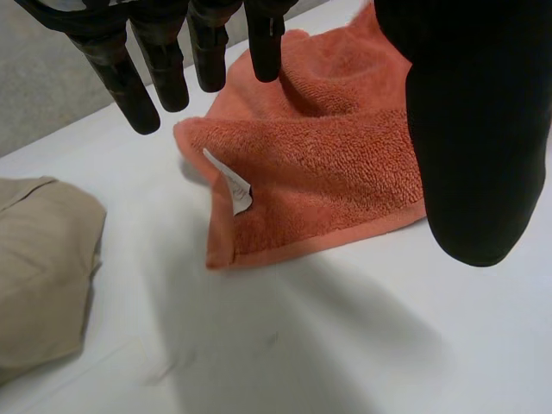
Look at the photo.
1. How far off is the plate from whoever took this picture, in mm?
No plate in view.
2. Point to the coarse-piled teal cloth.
No coarse-piled teal cloth visible.
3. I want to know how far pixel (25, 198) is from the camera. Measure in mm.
276
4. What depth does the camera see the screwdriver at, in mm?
Not found.
